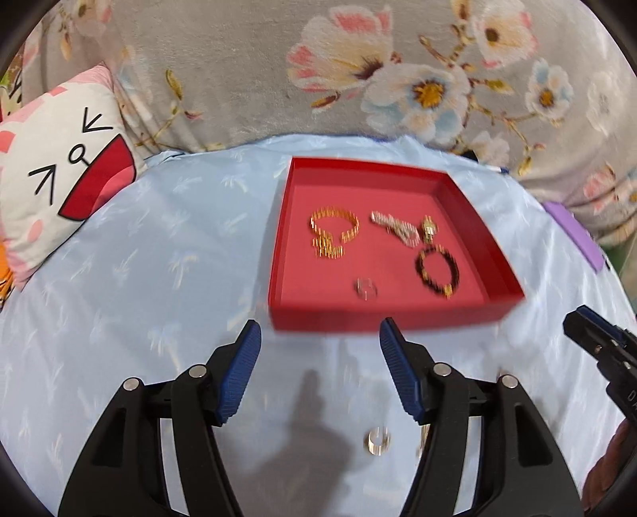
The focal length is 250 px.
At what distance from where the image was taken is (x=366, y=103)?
38.7cm

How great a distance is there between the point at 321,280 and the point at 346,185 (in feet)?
0.590

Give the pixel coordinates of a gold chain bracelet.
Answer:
[334, 230]

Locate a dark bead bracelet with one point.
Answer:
(436,271)

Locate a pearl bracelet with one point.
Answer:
(393, 227)

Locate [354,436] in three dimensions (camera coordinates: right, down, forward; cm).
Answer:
(2.5, 12.9, 14.1)

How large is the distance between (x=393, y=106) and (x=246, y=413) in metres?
0.509

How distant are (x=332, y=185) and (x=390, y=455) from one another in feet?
1.124

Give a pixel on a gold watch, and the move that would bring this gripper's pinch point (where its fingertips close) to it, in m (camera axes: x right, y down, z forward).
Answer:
[429, 228], offset (0.141, -0.072, 0.157)

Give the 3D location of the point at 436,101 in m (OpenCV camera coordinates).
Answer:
(0.228, -0.304, 0.362)

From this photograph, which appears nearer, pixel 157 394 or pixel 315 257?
pixel 157 394

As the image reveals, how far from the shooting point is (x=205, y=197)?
0.318m

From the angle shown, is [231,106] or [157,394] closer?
[157,394]

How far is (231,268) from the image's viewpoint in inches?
9.66

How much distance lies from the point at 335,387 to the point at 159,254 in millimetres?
244

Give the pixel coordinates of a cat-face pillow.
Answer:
(59,179)

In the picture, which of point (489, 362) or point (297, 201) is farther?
point (297, 201)

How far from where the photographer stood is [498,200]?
0.356m

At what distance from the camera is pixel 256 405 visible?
15.4 centimetres

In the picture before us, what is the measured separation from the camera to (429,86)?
33.6 cm

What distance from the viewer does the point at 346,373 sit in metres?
0.178

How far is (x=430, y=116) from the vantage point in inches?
15.55

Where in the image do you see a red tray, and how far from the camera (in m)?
(311, 318), 0.178 m
